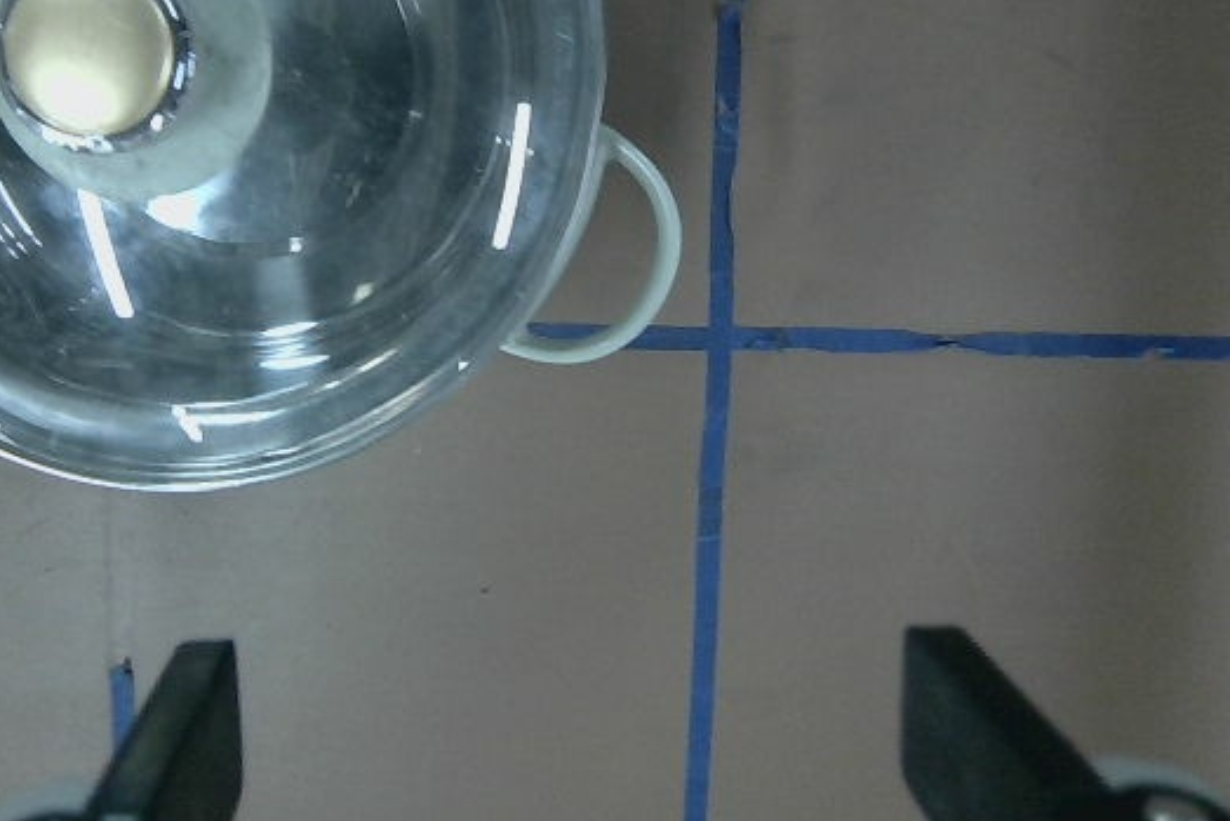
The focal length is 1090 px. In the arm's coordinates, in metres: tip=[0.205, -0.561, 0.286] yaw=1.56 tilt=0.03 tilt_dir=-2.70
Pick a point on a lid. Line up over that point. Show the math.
Lid: at (165, 31)
Where the gripper would land: (524, 357)
Error right in the picture ≈ -0.082 m
Error up in the picture ≈ 0.106 m
Picture right, in the arm's axes = (cos(yaw), sin(yaw)) = (cos(1.56), sin(1.56)) = (0.011, 1.000)
Picture up, in the arm's axes = (-sin(yaw), cos(yaw)) = (-1.000, 0.011)
Move = error right · picture right + error up · picture up = -0.082 · (0.011, 1.000) + 0.106 · (-1.000, 0.011) = (-0.107, -0.081) m
New position = tip + move = (0.205, -0.561) + (-0.107, -0.081) = (0.098, -0.642) m
Length of the move = √((-0.107)² + (-0.081)²) = 0.134 m
Lined up before moving (within 0.02 m)? 0.134 ≥ 0.02, so no
